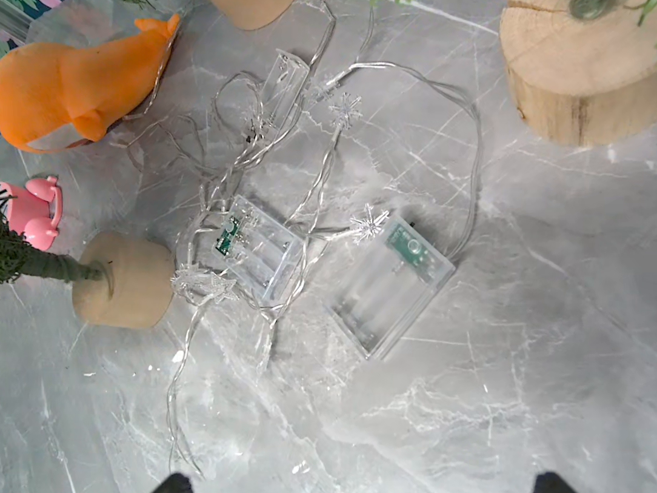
(1) Give me the depth of the surface at (238, 247).
Solution: roughly 352 millimetres
(2) Find the depth of the surface at (381, 264).
Solution: roughly 275 millimetres
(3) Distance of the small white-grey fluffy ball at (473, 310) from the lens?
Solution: small white-grey fluffy ball not visible
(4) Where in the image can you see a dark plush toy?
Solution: no dark plush toy in this image
